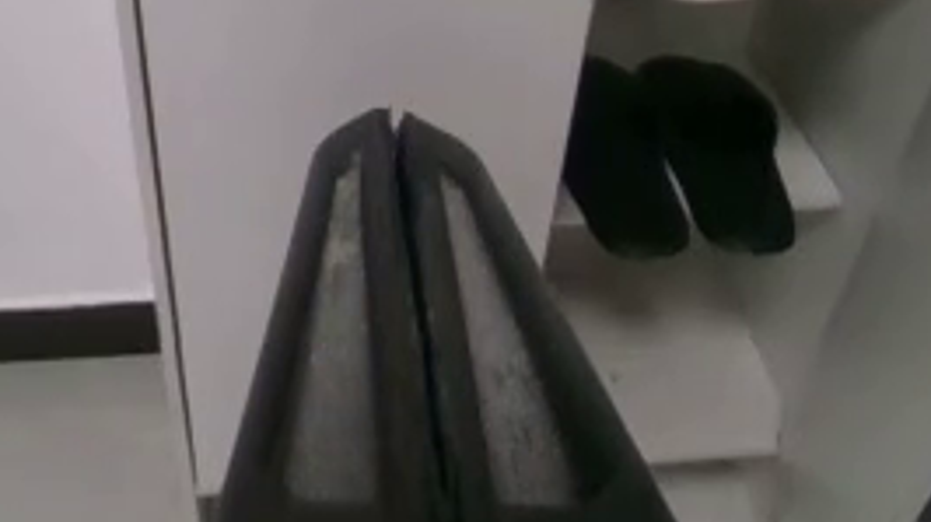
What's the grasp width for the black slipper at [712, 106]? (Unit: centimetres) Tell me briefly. Approximately 7.7 centimeters.
